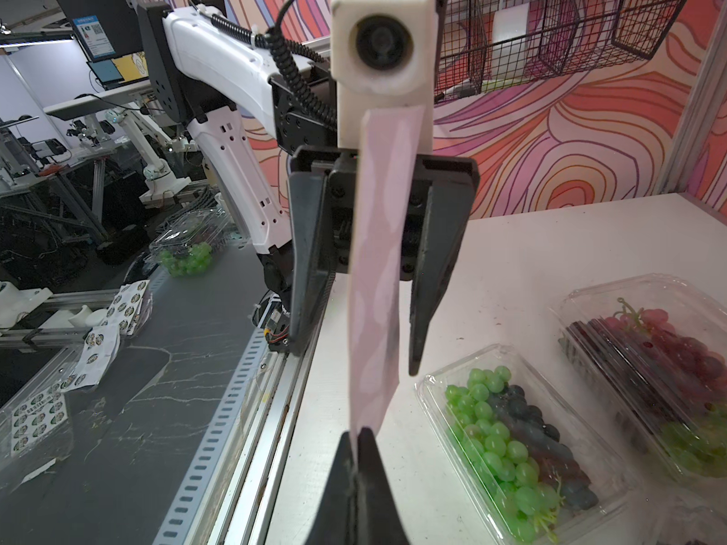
### what's the real distance pixel [422, 270] to pixel [107, 331]
approx. 28.0 in

### How far off is pixel [644, 445] from whoever took this picture?
approx. 12.2 in

### What's the as-the-crow-flies distance from pixel [576, 359] to pixel [644, 445]?
approx. 4.1 in

### What's the camera depth reading for pixel [107, 331]?
approx. 23.5 in

